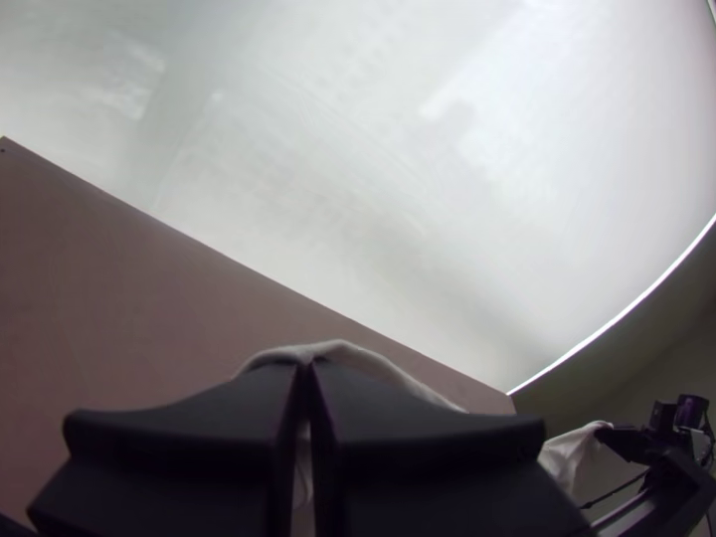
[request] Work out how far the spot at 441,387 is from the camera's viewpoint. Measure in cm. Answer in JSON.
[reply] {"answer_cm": 61.2}
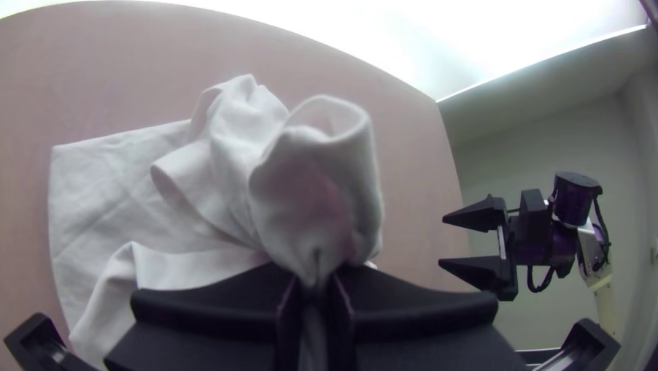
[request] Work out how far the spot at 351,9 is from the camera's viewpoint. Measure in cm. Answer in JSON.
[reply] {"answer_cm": 44.4}
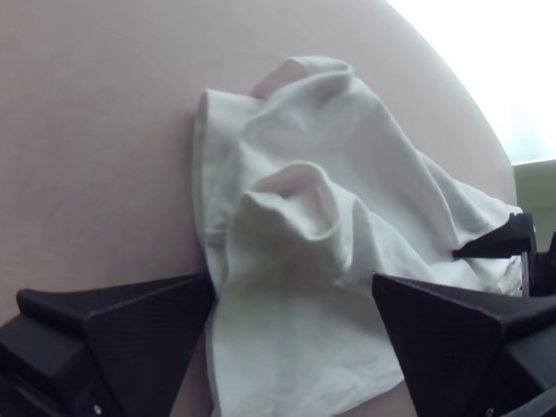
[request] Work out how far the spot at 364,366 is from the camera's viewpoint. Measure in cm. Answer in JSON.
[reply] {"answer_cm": 12.6}
